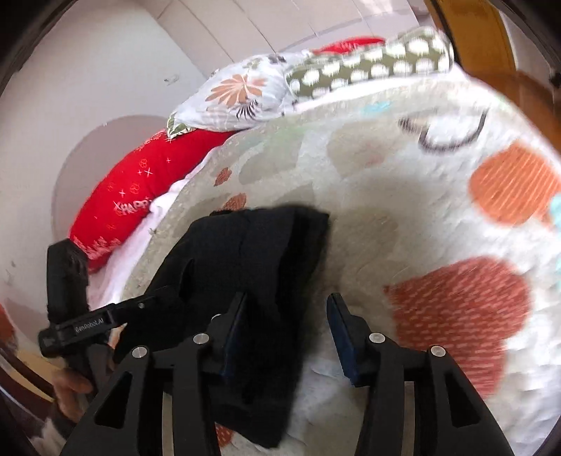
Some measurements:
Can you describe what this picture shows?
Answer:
A black gripper is held over a bed with a colourful patterned cover, where a bundled dark garment lies and several patterned pillows sit along the far side.
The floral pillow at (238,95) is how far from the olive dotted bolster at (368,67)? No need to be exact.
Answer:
Around 36 centimetres
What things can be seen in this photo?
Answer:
A bed, pillows, a dark garment and a black gripper
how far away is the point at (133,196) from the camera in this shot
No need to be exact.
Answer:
Around 61 centimetres
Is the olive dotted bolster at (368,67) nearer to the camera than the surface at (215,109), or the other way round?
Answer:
The olive dotted bolster at (368,67)
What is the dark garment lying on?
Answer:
The patterned bedspread
